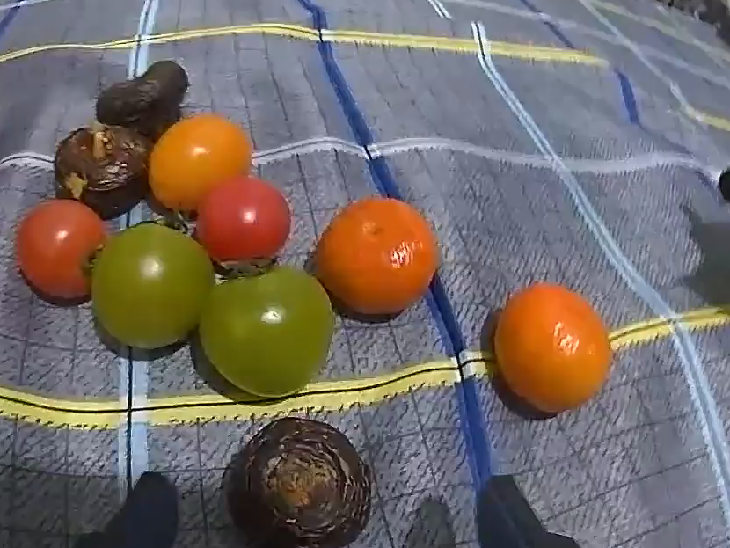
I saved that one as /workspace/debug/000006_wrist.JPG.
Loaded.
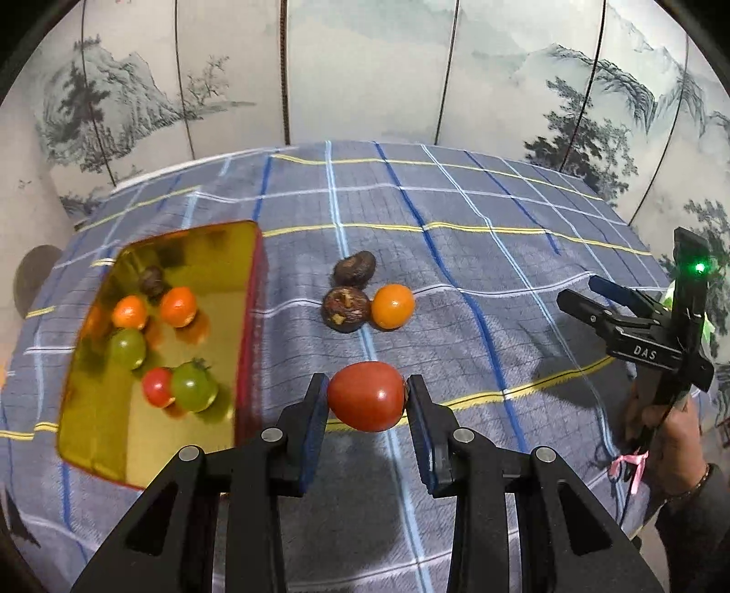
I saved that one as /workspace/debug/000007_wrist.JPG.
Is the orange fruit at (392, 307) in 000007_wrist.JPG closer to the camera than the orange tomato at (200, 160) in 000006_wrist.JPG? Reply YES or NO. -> NO.
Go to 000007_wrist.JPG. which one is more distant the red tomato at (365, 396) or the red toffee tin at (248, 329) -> red toffee tin
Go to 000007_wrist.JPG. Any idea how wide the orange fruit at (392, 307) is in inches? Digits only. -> 1.4
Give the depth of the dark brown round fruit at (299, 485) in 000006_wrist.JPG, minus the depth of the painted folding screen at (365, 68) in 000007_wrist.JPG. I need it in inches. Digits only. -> -18.6
